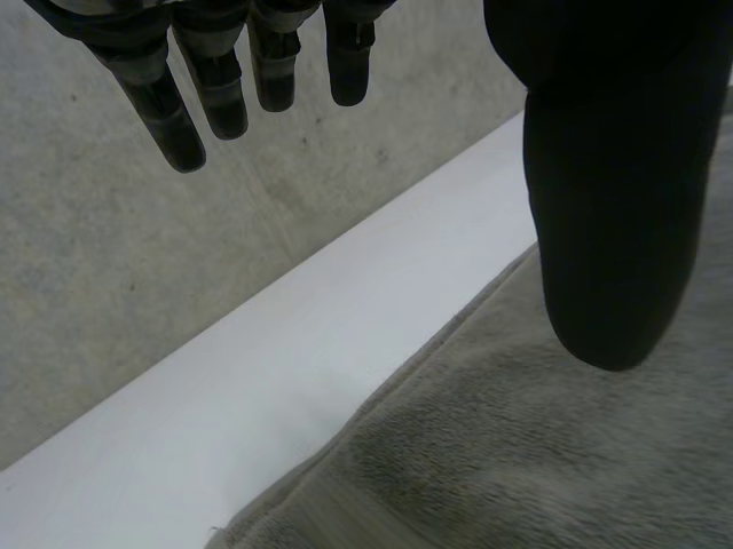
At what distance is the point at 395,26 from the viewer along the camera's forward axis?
72.3 cm

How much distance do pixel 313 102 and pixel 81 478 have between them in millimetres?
551

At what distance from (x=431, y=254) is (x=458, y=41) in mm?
475

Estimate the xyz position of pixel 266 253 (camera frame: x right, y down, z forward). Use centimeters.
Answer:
(-14.7, -3.6, 65.4)

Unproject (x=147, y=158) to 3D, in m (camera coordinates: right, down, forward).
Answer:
(-0.275, -0.150, 0.557)

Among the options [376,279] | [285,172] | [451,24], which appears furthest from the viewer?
[451,24]

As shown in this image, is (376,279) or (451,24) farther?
(451,24)

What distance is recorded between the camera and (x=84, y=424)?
53.2cm

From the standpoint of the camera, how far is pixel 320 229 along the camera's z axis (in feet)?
2.282

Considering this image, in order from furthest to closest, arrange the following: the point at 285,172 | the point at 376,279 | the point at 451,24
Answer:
the point at 451,24, the point at 285,172, the point at 376,279

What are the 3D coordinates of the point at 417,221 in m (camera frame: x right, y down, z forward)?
(0.071, -0.081, 0.640)

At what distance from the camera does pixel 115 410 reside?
535 mm

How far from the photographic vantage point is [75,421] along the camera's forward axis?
1.793 feet

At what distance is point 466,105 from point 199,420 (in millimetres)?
688

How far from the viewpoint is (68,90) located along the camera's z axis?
506 mm

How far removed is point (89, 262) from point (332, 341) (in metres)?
0.316

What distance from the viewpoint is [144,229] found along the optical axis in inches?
22.25

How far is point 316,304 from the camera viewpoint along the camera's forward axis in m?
0.555

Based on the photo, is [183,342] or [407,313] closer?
[407,313]

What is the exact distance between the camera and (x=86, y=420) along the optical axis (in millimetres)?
539

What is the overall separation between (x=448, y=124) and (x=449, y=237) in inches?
13.22

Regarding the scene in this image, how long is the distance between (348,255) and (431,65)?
0.384 metres
